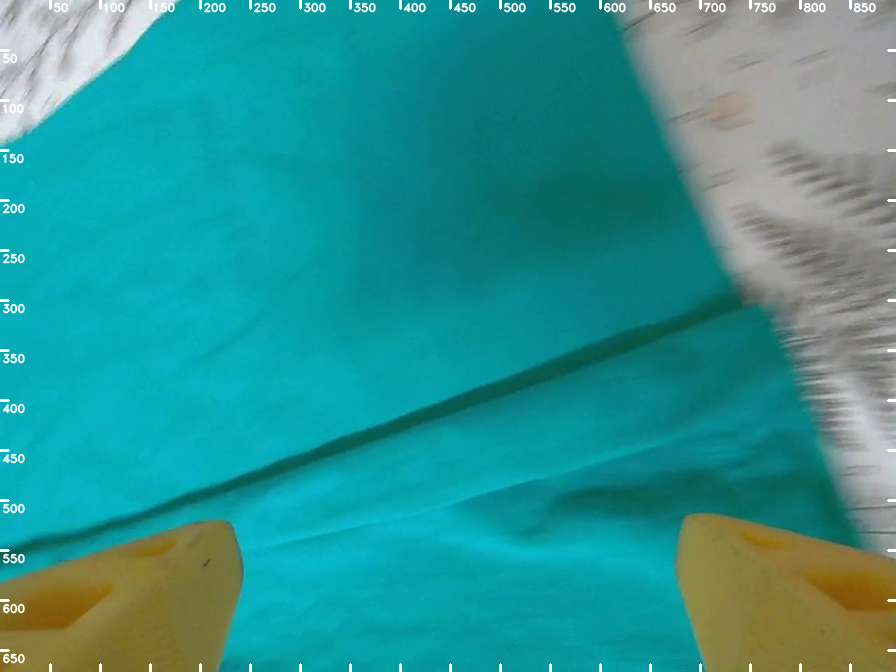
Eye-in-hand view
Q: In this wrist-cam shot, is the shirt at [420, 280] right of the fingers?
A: no
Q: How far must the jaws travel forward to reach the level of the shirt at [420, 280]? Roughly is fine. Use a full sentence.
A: To be level with the shirt at [420, 280], the gripper must still advance 4 inches.
